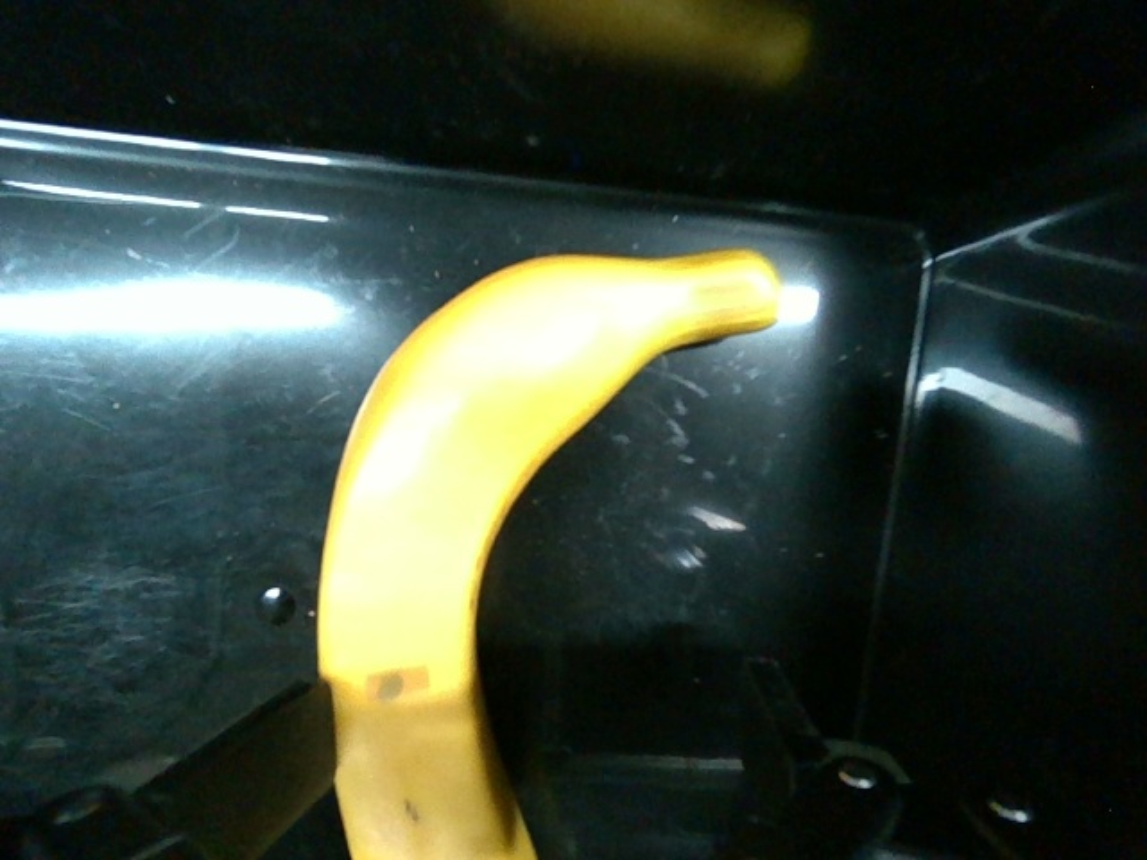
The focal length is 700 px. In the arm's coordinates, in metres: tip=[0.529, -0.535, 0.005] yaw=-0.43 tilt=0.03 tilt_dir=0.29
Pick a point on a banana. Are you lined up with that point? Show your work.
Banana: at (450, 520)
Spot straight below the gripper: (537, 685)
Error right in the image ≈ -0.015 m
Error up in the image ≈ 0.048 m
Image right, in the arm's axes = (cos(yaw), sin(yaw)) = (cos(-0.43), sin(-0.43)) = (0.909, -0.417)
Image up, in the arm's axes = (-sin(yaw), cos(yaw)) = (0.417, 0.909)
Move = error right · image right + error up · image up = -0.015 · (0.909, -0.417) + 0.048 · (0.417, 0.909) = (0.006, 0.050) m
New position = tip + move = (0.529, -0.535) + (0.006, 0.050) = (0.535, -0.485) m
Distance to move = √(0.006² + 0.050²) = 0.050 m
Lined up (within 0.02 m)? 0.050 ≥ 0.02, so no
